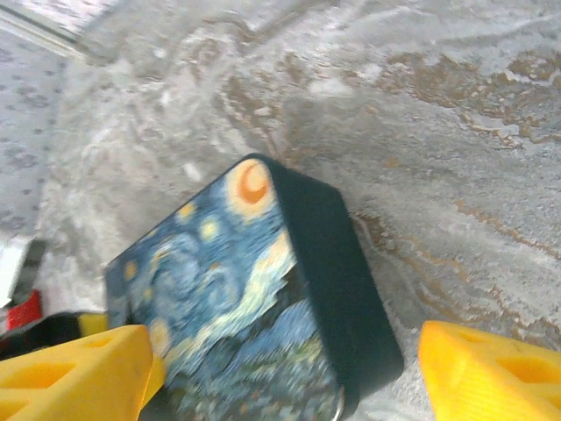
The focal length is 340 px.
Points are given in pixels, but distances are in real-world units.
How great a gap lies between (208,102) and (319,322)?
26.0 cm

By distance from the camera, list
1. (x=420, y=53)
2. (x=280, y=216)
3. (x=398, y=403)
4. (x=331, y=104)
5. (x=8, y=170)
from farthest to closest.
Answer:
1. (x=8, y=170)
2. (x=331, y=104)
3. (x=420, y=53)
4. (x=398, y=403)
5. (x=280, y=216)

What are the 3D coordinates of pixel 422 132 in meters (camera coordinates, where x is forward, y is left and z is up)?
(0.198, -0.081, 0.045)

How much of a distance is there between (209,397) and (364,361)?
0.079 meters

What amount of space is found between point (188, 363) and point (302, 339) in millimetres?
78

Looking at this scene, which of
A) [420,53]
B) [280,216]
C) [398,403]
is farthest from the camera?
[420,53]

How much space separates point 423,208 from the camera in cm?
19.1

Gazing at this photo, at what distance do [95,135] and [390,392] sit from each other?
19.62 inches

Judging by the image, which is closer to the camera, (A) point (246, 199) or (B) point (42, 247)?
(A) point (246, 199)

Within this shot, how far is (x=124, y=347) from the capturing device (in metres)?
0.081

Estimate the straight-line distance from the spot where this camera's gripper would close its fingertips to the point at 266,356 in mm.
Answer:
66

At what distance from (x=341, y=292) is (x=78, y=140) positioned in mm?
527

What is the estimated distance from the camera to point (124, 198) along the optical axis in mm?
410

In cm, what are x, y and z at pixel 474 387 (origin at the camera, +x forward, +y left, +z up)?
(6.9, -3.9, -3.6)

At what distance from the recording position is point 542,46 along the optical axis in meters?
0.167

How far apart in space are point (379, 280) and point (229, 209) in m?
0.097

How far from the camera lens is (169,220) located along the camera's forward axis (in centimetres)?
21.2

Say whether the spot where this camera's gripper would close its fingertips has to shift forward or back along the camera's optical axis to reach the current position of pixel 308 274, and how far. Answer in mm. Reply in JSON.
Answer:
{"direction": "forward", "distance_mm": 54}

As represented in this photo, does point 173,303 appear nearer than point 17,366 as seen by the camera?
No

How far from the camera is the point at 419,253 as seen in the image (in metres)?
0.189

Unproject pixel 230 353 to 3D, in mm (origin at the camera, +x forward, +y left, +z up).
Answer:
(165, 25, -69)

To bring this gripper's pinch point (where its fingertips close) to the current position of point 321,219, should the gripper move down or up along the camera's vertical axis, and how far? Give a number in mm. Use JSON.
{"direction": "up", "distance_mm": 31}

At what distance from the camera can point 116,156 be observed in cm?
44.0

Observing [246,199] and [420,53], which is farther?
[420,53]

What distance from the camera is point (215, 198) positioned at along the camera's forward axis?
0.614 ft

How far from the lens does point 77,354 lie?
73mm

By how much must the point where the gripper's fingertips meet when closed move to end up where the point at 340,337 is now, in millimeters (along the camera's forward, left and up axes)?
(52, -24, -18)
